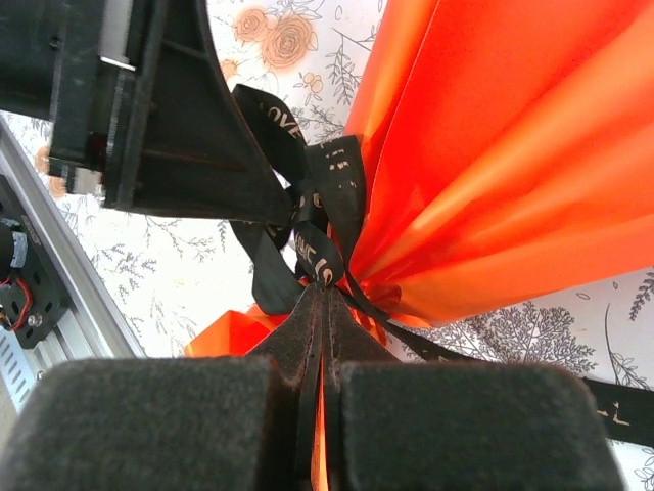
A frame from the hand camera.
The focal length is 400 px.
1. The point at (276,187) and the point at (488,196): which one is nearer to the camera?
the point at (488,196)
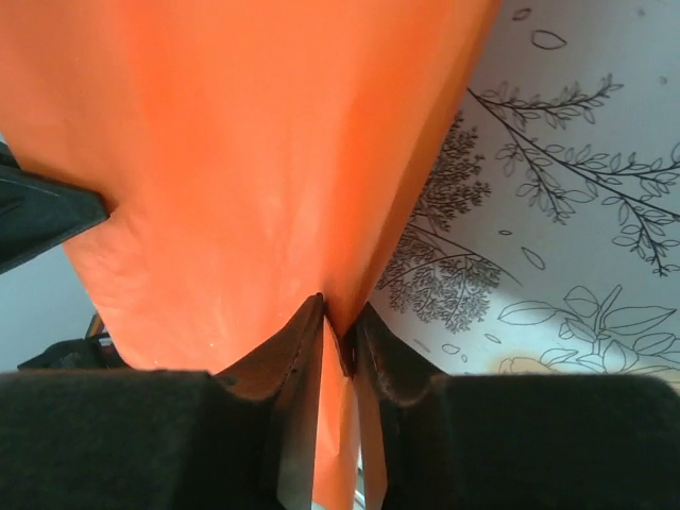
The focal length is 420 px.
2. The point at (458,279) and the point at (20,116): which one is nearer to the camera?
the point at (458,279)
